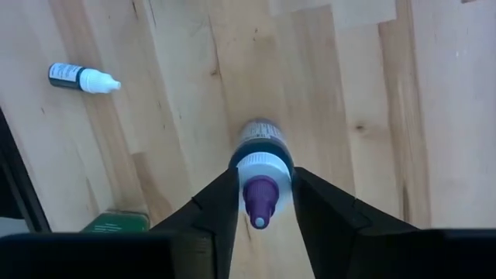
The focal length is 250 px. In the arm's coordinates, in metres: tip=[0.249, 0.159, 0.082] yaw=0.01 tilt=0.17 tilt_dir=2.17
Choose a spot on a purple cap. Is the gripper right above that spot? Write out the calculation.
Purple cap: pixel (257, 203)
Spot straight below the gripper: (271, 181)
Gap right in the picture ≈ -0.005 m
Gap up in the picture ≈ -0.002 m
Picture right, in the arm's axes = (cos(yaw), sin(yaw)) = (cos(0.01), sin(0.01)) = (1.000, 0.010)
Picture up, in the arm's axes = (-sin(yaw), cos(yaw)) = (-0.010, 1.000)
Move = gap right × picture right + gap up × picture up = -0.005 × (1.000, 0.010) + (-0.002) × (-0.010, 1.000) = (-0.005, -0.002) m
Goal = tip + move = (0.249, 0.159) + (-0.005, -0.002) = (0.244, 0.157) m
Distance to move = √((-0.005)² + (-0.002)²) = 0.005 m
Lined up (within 0.02 m)? 0.005 < 0.02, so yes
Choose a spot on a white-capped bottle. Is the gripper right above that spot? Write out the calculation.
White-capped bottle: pixel (81, 77)
Spot straight below the gripper: (271, 181)
Gap right in the picture ≈ -0.137 m
Gap up in the picture ≈ 0.046 m
Picture right, in the arm's axes = (cos(yaw), sin(yaw)) = (cos(0.01), sin(0.01)) = (1.000, 0.010)
Picture up, in the arm's axes = (-sin(yaw), cos(yaw)) = (-0.010, 1.000)
Move = gap right × picture right + gap up × picture up = -0.137 × (1.000, 0.010) + 0.046 × (-0.010, 1.000) = (-0.137, 0.045) m
Goal = tip + move = (0.249, 0.159) + (-0.137, 0.045) = (0.112, 0.204) m
Distance to move = √((-0.137)² + 0.045²) = 0.144 m
Lined up (within 0.02 m)? 0.144 ≥ 0.02, so no
